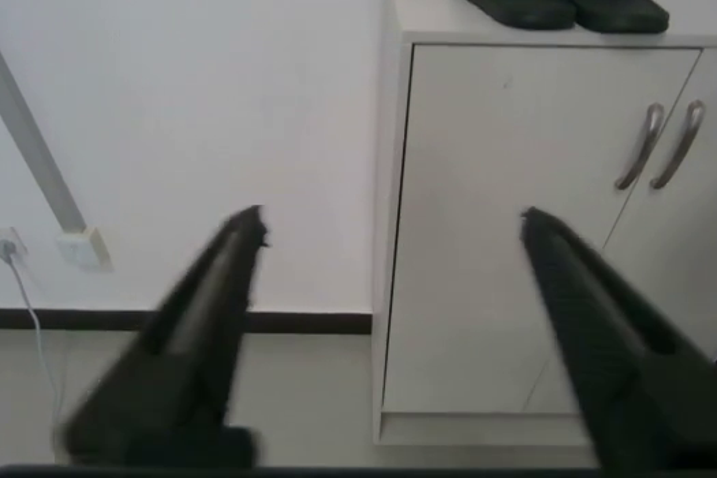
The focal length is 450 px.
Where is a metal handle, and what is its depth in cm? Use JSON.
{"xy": [653, 124], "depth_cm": 40.1}
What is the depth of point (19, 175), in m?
0.750
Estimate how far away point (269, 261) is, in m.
0.874
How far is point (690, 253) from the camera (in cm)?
52.1
